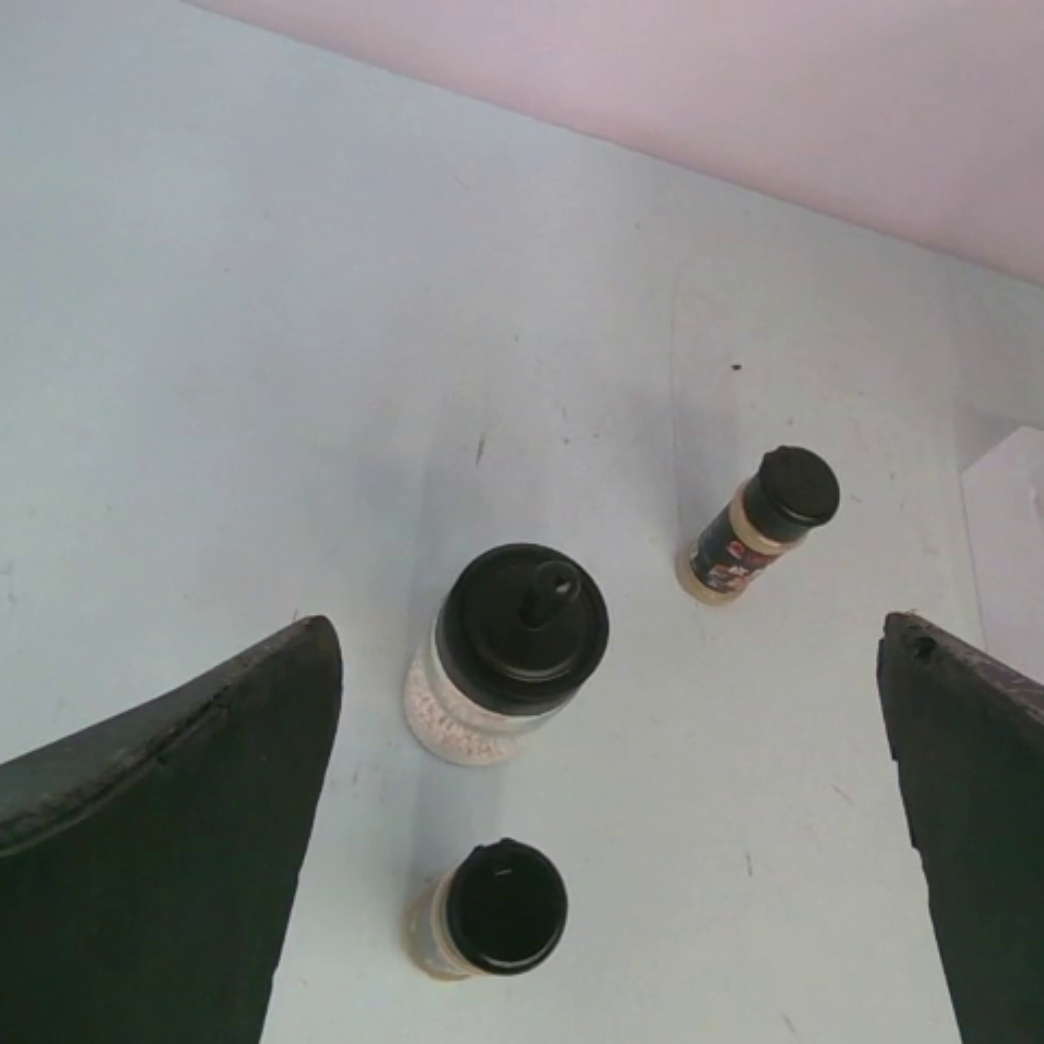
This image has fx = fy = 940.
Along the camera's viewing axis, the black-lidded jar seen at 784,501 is 418 millimetres out.
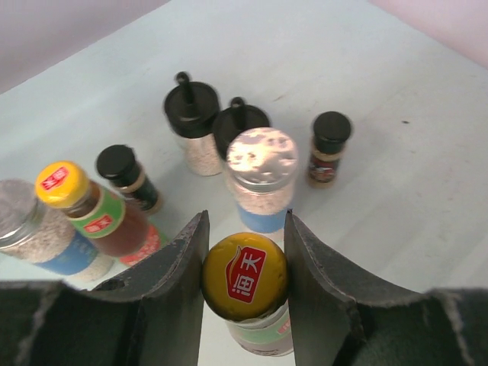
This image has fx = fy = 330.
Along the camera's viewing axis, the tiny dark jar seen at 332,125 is 333 millimetres out.
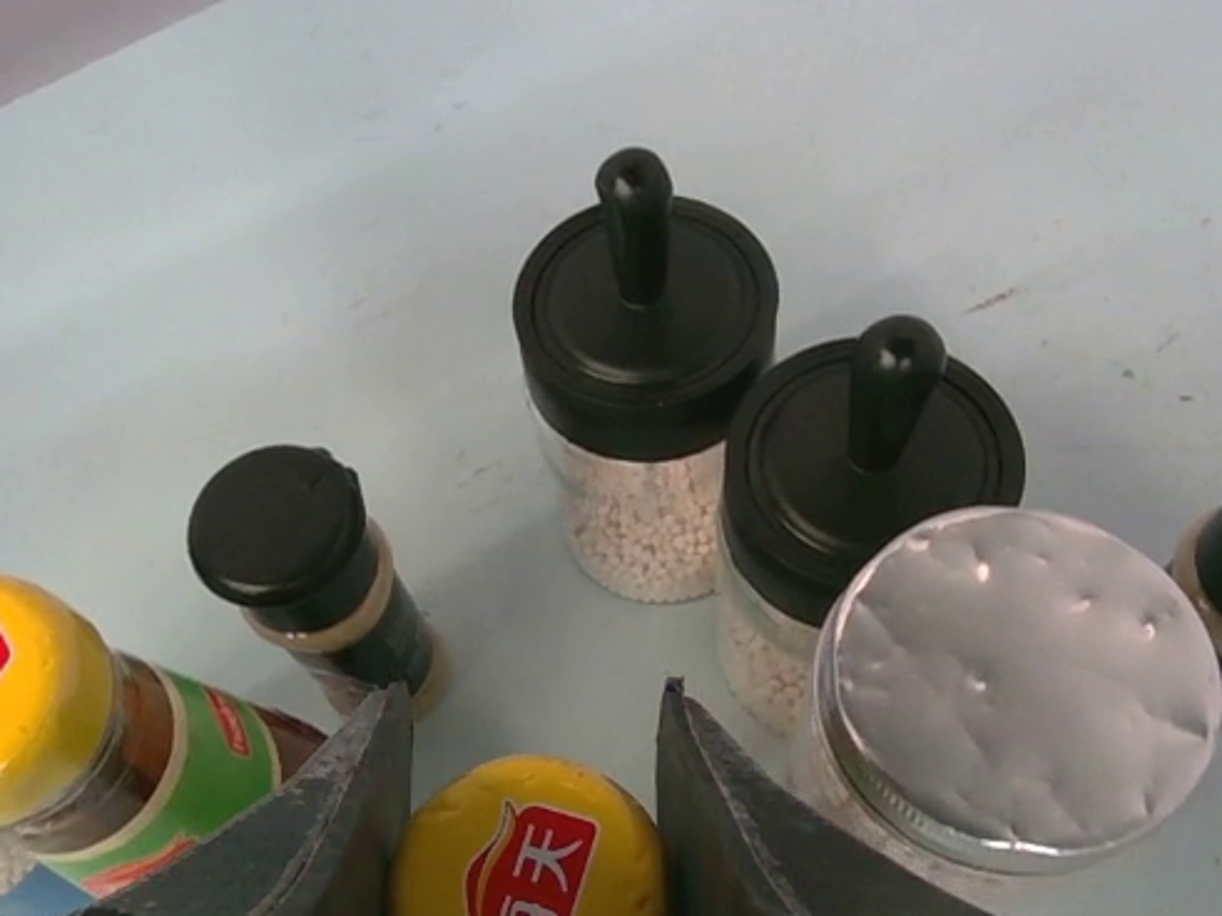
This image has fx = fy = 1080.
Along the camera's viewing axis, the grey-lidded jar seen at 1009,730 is 157 millimetres out.
